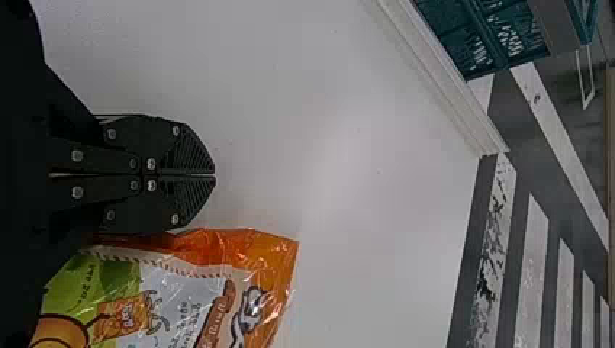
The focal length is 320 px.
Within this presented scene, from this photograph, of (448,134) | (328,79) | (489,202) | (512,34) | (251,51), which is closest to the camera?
(251,51)

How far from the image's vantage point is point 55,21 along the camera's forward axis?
17.7cm

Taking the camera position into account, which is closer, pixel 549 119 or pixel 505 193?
pixel 505 193

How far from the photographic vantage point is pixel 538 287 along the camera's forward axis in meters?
2.789

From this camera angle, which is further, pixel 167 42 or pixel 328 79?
pixel 328 79

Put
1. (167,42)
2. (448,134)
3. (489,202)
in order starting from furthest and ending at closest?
1. (489,202)
2. (448,134)
3. (167,42)

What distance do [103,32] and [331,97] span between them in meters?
0.194

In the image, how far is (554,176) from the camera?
3396 mm

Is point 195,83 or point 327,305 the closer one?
point 195,83

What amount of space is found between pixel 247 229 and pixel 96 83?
0.432 feet

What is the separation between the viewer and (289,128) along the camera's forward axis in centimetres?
28.1

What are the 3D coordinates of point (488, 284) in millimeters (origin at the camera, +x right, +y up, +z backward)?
(1209, -775, -2153)

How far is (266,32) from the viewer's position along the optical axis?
273mm

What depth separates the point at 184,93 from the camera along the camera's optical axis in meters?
0.223

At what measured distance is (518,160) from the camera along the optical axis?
2739 mm

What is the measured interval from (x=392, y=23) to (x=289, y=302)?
332 millimetres

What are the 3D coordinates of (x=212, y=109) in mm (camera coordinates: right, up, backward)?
(-75, 47, -235)

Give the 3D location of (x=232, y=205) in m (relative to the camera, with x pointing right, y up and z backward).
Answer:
(-0.061, -0.025, -0.240)

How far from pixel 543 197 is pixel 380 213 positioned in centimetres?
350.1

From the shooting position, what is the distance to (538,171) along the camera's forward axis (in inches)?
120.25

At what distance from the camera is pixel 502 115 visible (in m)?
2.586

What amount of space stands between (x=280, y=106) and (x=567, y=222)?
14.628 ft

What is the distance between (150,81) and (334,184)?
0.589ft
